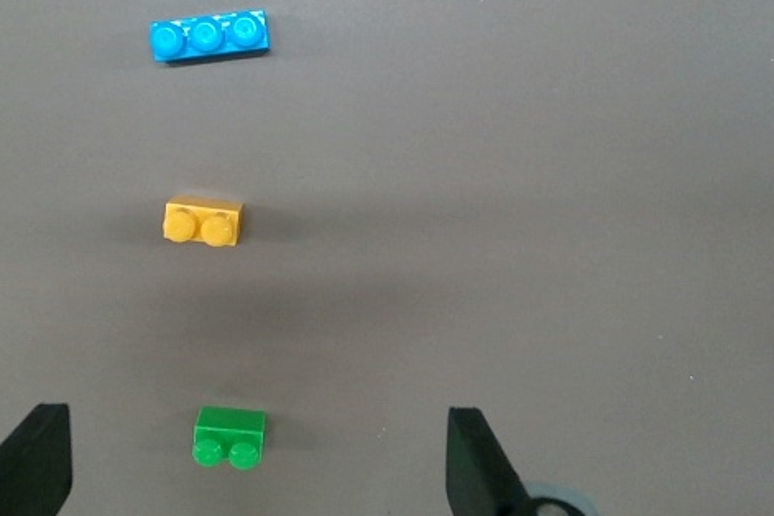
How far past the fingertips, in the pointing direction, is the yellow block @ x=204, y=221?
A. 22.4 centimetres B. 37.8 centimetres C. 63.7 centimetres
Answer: B.
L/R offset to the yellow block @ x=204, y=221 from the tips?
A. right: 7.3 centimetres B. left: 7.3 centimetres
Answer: B.
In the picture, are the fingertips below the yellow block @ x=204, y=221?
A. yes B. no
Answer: A.
